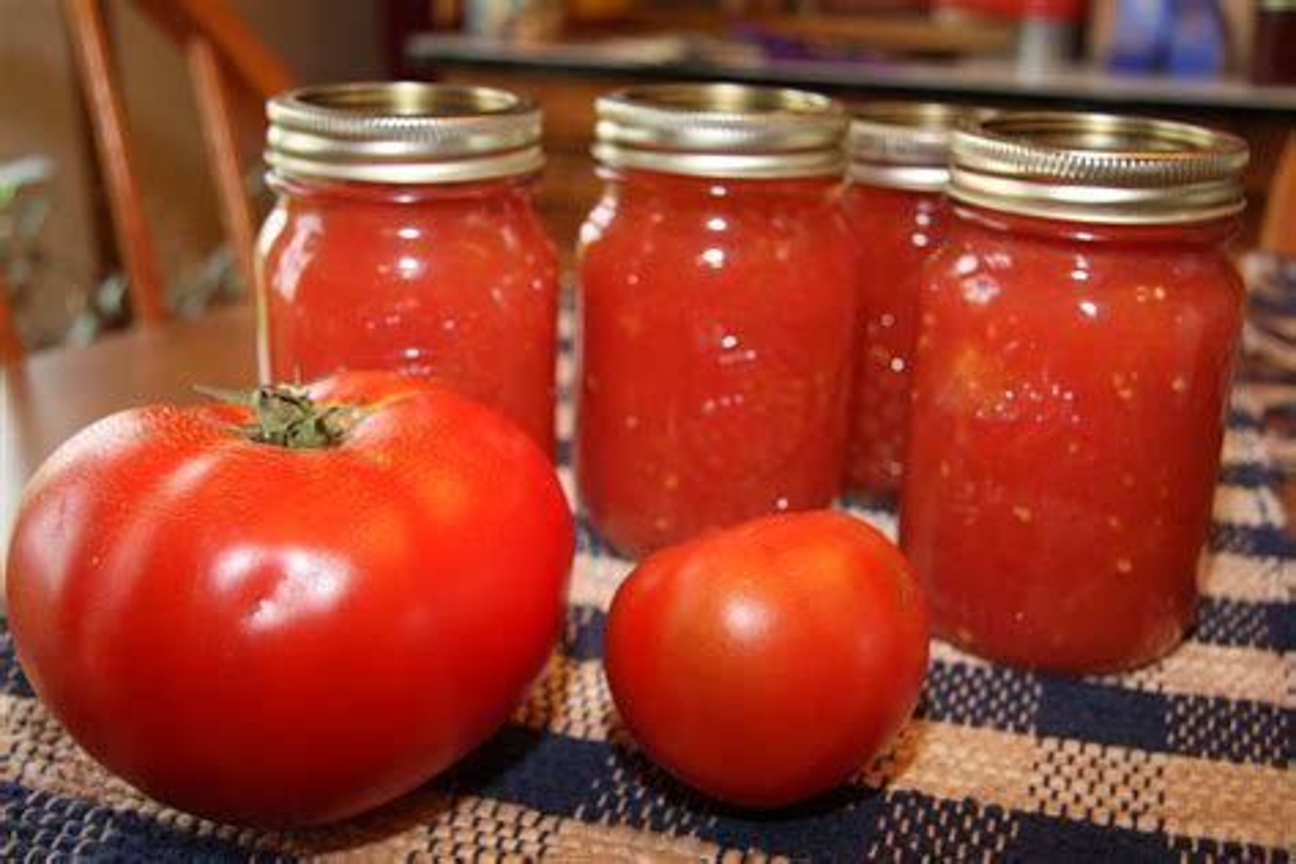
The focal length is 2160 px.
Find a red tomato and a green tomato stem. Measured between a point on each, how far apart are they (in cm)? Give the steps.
Red tomato: at (769, 654), depth ≈ 45.2 cm
Green tomato stem: at (291, 416), depth ≈ 45.4 cm
Offset in the image plane ≈ 11.2 cm
Depth offset = 45.4 − 45.2 = 0.2 cm
Straight-line distance = √(offset in the image plane² + depth offset²) = √(11.2² + 0.2²) = 11.2 cm
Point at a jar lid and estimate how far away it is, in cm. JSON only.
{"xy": [1097, 168], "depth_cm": 49.7}
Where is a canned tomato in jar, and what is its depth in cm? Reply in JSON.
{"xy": [1075, 386], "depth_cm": 51.7}
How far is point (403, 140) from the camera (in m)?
0.534
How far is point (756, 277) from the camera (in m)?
0.577
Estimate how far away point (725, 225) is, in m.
0.577
